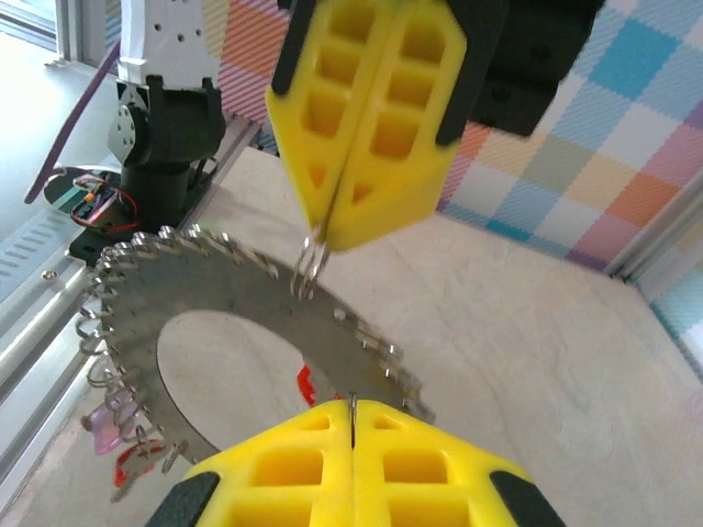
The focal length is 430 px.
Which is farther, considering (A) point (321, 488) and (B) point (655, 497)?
(B) point (655, 497)

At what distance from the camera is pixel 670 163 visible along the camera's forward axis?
27.54 inches

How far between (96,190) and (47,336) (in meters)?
0.17

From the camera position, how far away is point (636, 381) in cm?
54.1

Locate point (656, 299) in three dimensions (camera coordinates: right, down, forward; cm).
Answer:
(54.6, 6.0, 75.3)

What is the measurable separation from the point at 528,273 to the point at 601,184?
0.23m

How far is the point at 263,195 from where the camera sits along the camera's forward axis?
55.8 centimetres

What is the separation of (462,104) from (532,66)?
5.3 cm

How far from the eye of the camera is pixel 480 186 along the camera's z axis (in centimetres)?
75.2

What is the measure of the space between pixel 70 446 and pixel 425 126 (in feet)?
0.97

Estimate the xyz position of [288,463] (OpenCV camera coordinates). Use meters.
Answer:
(-0.010, 0.033, 0.072)

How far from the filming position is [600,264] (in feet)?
2.74

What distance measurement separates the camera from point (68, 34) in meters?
0.62

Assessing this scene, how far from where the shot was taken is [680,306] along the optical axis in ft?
2.31

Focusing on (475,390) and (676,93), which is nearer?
(475,390)

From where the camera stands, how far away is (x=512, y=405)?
1.417 ft

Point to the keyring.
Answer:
[221,288]

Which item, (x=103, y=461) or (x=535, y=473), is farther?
(x=535, y=473)
